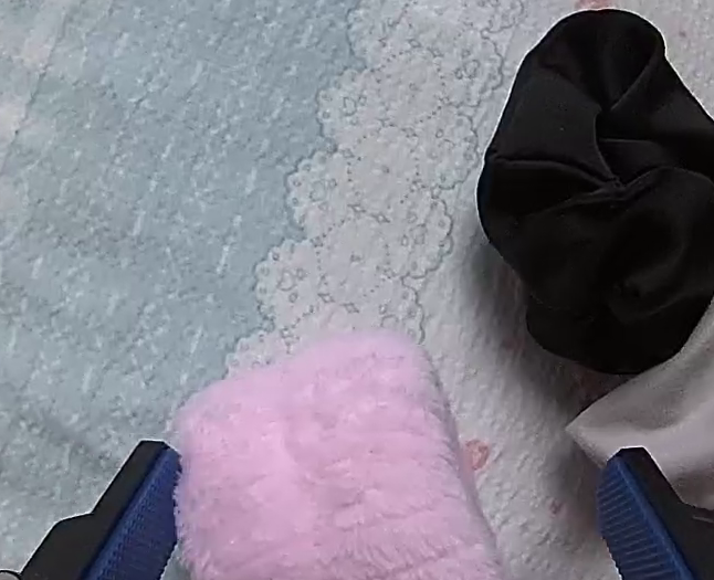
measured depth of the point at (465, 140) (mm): 155
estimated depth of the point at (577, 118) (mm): 126
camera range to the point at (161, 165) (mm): 149
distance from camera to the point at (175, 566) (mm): 144
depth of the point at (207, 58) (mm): 152
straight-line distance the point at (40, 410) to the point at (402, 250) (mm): 91
